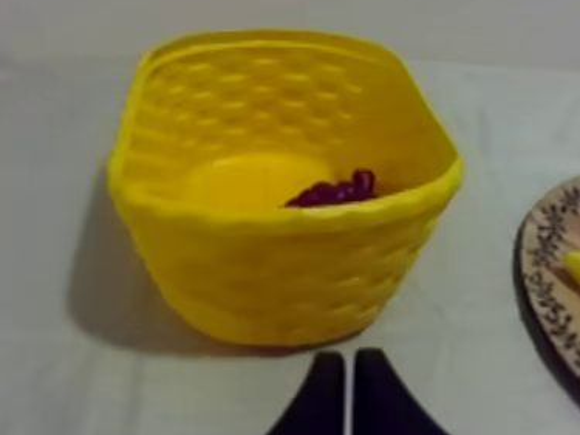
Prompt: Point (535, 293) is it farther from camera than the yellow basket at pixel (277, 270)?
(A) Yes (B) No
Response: (A) Yes

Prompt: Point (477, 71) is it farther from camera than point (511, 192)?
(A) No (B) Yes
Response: (B) Yes

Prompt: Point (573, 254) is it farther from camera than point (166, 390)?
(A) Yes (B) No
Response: (A) Yes

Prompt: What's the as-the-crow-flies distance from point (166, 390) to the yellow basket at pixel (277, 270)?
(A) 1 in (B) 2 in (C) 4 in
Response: (C) 4 in

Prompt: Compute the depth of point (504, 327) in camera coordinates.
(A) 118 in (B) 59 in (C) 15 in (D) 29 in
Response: (C) 15 in

